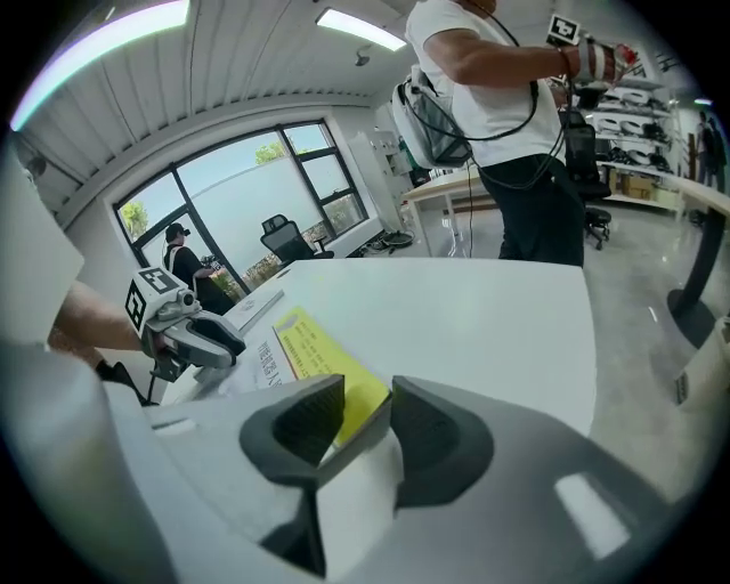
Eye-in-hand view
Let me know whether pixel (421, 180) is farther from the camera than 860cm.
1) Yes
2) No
2
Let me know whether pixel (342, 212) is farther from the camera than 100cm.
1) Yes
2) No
1
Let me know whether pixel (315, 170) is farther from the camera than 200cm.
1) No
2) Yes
2
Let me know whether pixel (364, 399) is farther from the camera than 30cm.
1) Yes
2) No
2
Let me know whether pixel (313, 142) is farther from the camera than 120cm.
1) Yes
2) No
1
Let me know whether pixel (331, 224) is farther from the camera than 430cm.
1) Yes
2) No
2
